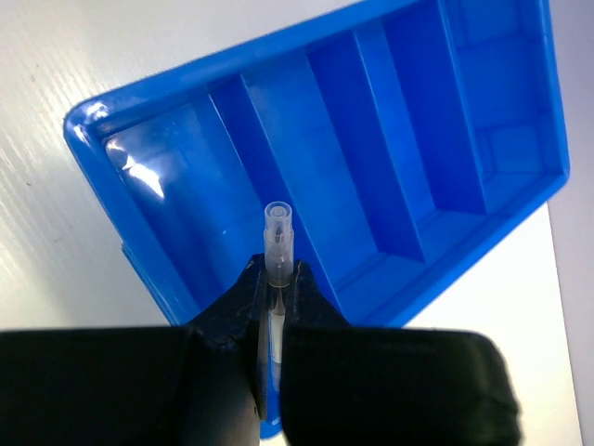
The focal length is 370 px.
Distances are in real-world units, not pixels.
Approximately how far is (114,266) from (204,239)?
0.06 metres

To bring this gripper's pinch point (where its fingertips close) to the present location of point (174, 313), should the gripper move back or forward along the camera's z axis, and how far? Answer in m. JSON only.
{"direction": "forward", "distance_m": 0.020}

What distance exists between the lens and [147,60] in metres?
0.23

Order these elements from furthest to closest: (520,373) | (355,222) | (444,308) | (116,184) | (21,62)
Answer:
(520,373)
(444,308)
(355,222)
(21,62)
(116,184)

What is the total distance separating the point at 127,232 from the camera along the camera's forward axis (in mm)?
156

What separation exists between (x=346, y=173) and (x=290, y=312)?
225 millimetres

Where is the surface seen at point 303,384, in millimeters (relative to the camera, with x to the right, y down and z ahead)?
(1, 14, 32)

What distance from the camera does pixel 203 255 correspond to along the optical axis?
0.26m

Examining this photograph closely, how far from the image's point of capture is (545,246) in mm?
481

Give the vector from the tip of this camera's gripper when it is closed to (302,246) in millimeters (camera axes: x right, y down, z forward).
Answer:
(9, -3, 92)

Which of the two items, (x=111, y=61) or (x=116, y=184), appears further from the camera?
(x=111, y=61)

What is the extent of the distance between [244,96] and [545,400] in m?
0.62

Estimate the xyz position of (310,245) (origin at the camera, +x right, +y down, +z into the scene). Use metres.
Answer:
(0.009, 0.012, 0.233)

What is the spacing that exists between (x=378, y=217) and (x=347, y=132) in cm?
7.5

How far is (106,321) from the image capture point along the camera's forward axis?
0.23 m

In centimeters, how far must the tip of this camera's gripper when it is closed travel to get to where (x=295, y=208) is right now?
7.9

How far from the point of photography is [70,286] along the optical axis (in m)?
0.22

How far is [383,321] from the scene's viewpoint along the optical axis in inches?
9.77

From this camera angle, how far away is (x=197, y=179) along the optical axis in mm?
246

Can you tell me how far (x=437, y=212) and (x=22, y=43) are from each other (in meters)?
0.34

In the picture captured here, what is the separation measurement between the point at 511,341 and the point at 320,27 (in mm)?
464

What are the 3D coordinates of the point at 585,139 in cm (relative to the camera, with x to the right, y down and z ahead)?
(32.2, -9.6, 40.2)

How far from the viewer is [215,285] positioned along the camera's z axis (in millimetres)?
262

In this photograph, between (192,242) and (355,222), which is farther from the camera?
(355,222)

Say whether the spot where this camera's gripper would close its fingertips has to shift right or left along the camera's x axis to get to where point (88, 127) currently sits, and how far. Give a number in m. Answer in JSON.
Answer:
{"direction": "left", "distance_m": 0.077}

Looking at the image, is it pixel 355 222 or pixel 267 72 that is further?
pixel 355 222

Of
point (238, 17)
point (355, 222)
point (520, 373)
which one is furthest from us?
point (520, 373)
